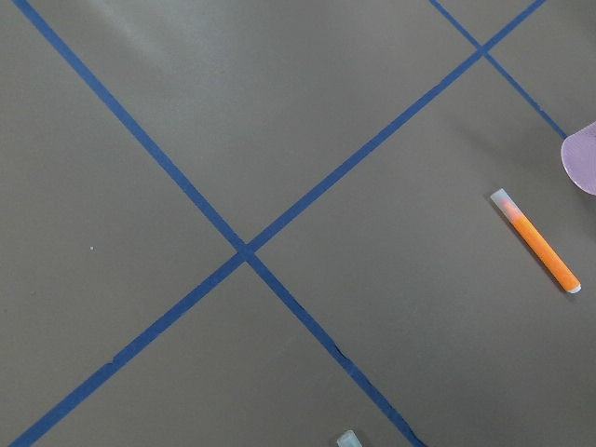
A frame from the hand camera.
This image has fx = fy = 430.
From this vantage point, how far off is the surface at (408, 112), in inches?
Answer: 18.8
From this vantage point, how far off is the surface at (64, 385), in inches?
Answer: 12.3
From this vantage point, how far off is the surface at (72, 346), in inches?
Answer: 12.7
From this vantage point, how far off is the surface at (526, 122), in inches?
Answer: 20.7
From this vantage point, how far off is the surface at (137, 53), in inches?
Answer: 16.1
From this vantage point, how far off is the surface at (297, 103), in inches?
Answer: 17.4
